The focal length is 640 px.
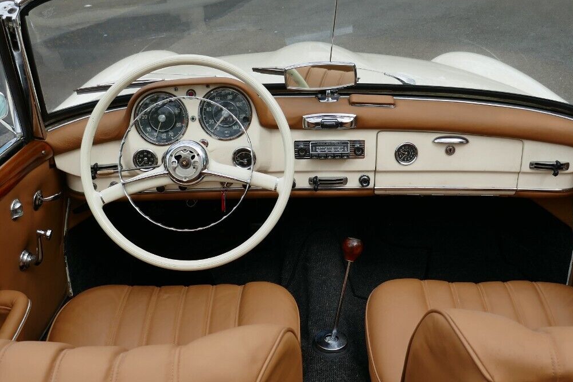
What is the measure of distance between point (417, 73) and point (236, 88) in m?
0.81

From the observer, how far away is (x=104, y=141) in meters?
2.41

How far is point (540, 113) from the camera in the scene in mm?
2495

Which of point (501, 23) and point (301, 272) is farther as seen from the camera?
point (301, 272)

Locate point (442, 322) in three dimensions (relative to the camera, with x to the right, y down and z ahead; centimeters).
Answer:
(28, 23, 111)

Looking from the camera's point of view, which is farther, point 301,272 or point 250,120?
point 301,272

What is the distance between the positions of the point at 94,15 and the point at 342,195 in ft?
3.95

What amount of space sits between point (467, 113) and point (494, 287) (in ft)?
2.29

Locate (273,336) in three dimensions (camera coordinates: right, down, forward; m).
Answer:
(-0.02, 0.25, 1.11)

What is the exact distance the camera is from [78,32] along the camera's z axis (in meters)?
2.44

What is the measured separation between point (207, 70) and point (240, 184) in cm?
46

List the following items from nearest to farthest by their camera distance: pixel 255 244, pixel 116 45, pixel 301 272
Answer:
pixel 255 244 < pixel 116 45 < pixel 301 272

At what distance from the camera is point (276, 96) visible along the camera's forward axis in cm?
257

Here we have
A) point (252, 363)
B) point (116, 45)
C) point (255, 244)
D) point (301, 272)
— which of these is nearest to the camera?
point (252, 363)

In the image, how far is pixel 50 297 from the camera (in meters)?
2.54

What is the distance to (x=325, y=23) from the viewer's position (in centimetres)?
248

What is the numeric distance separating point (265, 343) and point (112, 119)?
1.54 metres

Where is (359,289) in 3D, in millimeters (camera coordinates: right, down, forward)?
(358, 478, 3094)

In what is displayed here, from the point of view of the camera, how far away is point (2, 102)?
212cm

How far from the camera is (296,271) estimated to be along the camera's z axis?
3167 mm

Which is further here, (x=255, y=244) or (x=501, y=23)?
(x=501, y=23)

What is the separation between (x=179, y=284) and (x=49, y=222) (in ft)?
2.53

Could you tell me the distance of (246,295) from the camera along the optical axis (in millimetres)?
2272
